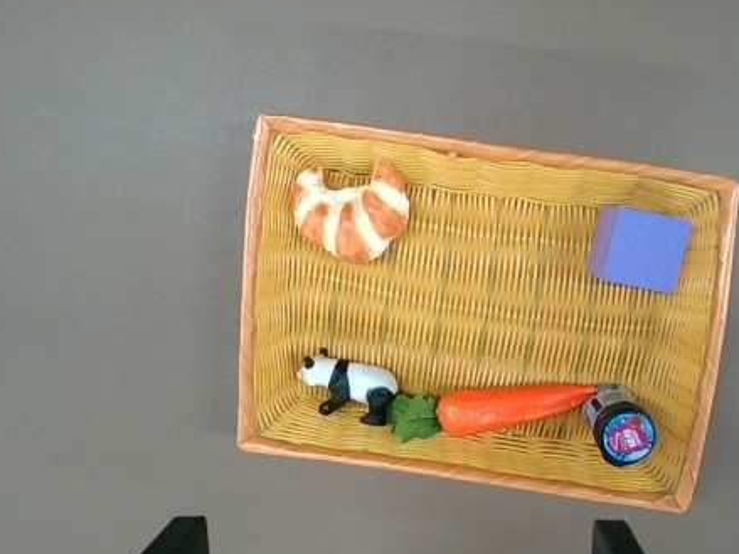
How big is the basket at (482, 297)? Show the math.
Actual size ≈ 39.5 cm
Opposite edges: (245, 281), (720, 346)
Size in pixels = √((720 − 245)² + (346 − 281)²) = 479 px
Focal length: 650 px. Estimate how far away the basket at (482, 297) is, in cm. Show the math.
Distance = focal length × actual size ÷ size in pixels = 650 × 39.5 ÷ 479 = 53.6 cm
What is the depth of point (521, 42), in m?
0.57
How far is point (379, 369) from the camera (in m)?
0.58
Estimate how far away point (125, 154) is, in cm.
59.2
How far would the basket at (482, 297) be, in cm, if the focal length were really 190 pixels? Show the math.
Distance = focal length × actual size ÷ size in pixels = 190 × 39.5 ÷ 479 = 15.7 cm
